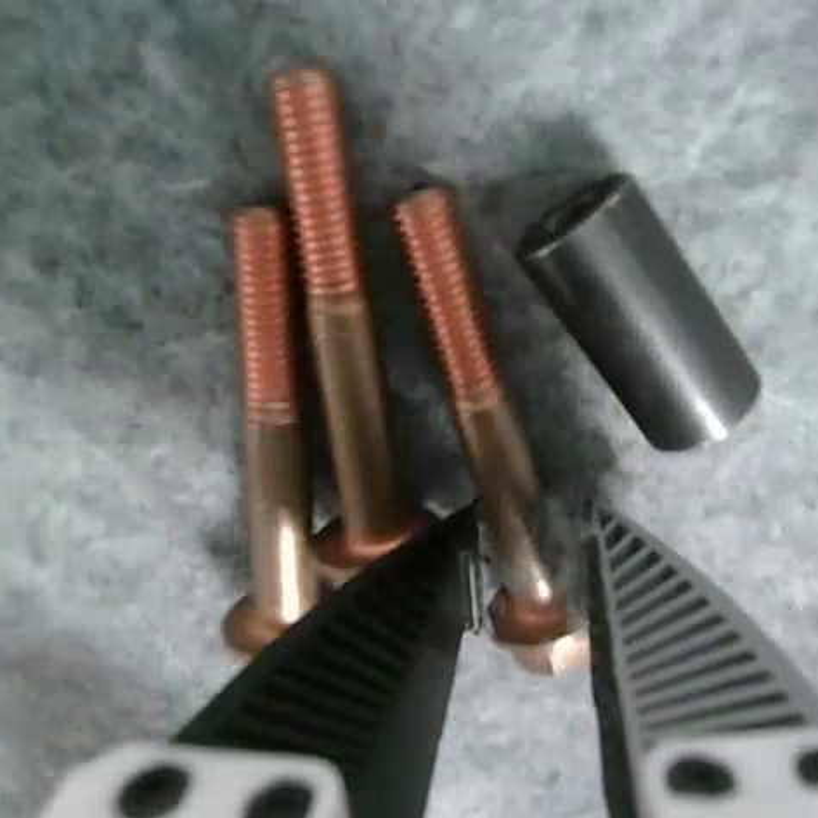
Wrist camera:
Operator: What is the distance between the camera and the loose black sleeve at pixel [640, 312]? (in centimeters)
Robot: roughly 9.9 cm
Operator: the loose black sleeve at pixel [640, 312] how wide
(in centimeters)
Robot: roughly 1.7 cm
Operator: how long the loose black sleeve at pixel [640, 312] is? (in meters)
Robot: roughly 0.039 m
